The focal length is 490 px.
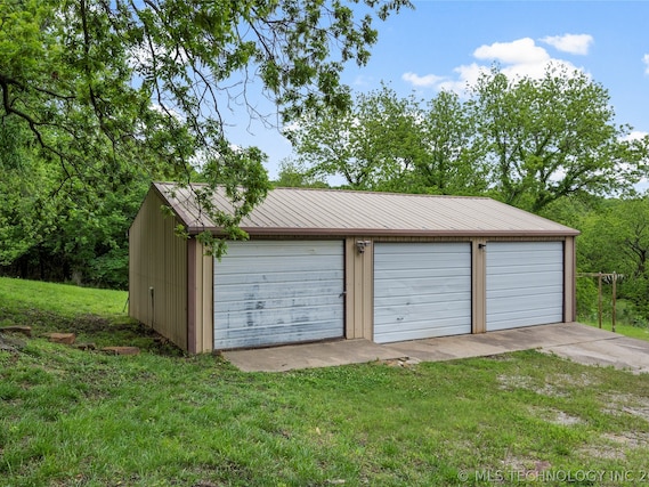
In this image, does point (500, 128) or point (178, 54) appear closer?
point (178, 54)

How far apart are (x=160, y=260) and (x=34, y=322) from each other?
2.72 meters

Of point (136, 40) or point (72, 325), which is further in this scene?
point (72, 325)

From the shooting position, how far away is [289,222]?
828 centimetres

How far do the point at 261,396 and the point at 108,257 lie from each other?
22.4 metres

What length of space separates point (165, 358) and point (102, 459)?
3857 mm

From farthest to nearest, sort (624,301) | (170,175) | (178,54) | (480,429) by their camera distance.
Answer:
(624,301)
(170,175)
(178,54)
(480,429)

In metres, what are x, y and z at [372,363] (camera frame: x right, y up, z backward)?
(0.70, -1.77, -7.20)

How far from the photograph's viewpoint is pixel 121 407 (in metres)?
4.05

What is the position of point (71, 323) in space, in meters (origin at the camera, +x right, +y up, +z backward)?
(-5.06, -1.60, -9.60)

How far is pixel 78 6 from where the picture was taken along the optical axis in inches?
257

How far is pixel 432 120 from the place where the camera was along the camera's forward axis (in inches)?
991

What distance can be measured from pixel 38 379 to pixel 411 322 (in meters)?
6.62

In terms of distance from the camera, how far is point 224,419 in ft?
13.4

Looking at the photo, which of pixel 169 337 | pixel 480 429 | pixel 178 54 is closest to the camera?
pixel 480 429

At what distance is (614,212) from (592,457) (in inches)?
969

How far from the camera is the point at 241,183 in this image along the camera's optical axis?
6.16m

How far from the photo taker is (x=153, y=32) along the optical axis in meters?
5.65

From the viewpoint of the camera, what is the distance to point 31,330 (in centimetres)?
746

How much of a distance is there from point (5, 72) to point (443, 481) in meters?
8.69

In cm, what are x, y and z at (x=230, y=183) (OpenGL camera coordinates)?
(-117, 76, -606)

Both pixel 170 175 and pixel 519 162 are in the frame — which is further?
pixel 519 162

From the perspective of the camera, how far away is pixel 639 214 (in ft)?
77.8
